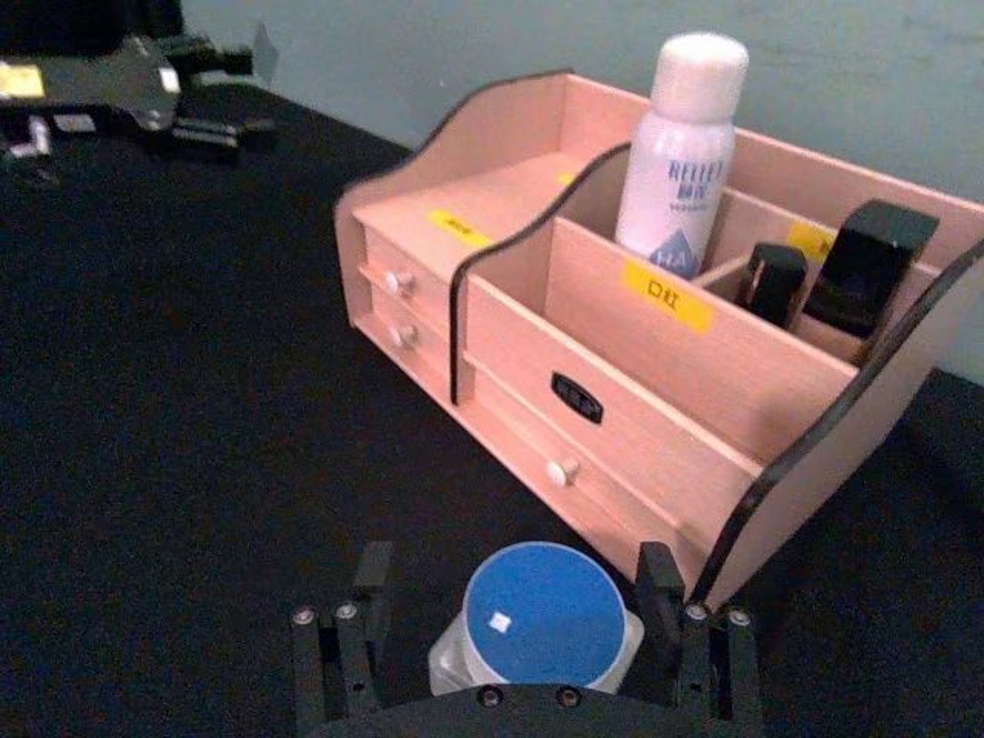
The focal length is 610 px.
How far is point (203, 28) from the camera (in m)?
0.86
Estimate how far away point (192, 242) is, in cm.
48.9
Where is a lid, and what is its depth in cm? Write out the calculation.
Pixel: (701, 68)
Edge pixels: (692, 122), (708, 33)
Size in the image = √((708 − 692)² + (122 − 33)²) = 90 px
True size ≈ 3.5 cm
Distance from the camera = focal length × true size ÷ size in the image = 610 × 3.5 ÷ 90 = 23.7 cm
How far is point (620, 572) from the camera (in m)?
0.27
